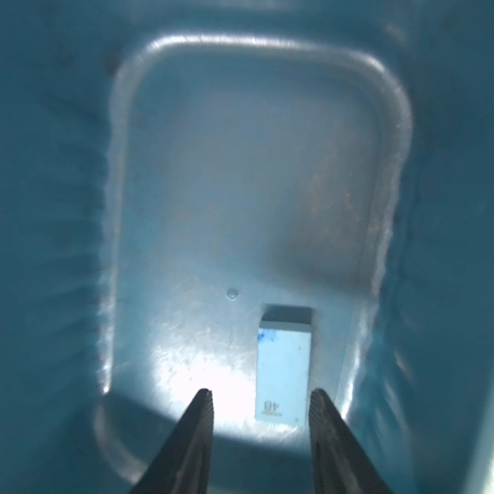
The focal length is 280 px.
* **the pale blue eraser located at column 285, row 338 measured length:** 46 millimeters.
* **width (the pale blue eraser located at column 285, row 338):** 24 millimeters.
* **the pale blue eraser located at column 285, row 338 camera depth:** 126 millimeters.
